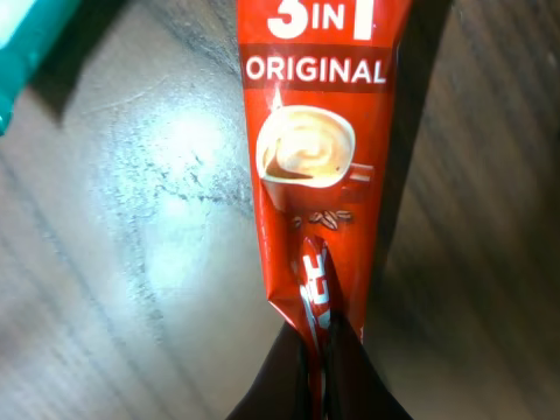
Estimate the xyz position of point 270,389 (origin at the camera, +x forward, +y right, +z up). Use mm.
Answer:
(61, -1, -29)

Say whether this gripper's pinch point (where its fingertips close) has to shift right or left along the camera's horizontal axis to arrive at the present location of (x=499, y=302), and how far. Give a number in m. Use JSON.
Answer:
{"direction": "right", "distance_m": 0.049}

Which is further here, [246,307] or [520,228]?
[246,307]

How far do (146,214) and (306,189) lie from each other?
0.052 meters

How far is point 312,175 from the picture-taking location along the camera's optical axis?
0.076 m

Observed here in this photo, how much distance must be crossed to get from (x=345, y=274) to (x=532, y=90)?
0.190ft

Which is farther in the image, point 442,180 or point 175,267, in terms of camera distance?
point 175,267

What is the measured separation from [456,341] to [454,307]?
1.0 cm

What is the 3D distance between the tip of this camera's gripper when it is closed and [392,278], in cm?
2.8

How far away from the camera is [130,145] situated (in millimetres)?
102

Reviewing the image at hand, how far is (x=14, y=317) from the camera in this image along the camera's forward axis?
0.127 meters

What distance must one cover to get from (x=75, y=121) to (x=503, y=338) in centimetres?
12.6

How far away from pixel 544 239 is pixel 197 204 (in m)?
0.087

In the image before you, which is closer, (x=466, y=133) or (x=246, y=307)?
(x=466, y=133)

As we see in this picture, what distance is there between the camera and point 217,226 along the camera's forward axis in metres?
0.103

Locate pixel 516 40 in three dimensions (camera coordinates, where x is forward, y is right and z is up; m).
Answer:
(0.077, 0.051, 0.037)

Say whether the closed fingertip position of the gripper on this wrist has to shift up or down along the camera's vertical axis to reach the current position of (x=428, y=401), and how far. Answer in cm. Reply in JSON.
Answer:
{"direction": "down", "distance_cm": 2.0}

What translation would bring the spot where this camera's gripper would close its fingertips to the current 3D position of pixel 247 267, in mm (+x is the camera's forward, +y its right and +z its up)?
(10, -16, 19)

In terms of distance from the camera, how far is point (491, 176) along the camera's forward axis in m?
0.085

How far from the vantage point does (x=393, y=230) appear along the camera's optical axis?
0.093 meters

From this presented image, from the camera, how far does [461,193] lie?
3.44 inches

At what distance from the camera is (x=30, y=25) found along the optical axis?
85mm

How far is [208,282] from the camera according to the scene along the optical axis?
10.8 centimetres

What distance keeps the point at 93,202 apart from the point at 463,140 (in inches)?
3.87

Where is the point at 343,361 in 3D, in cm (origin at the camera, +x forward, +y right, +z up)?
(6.8, 1.2, -2.7)
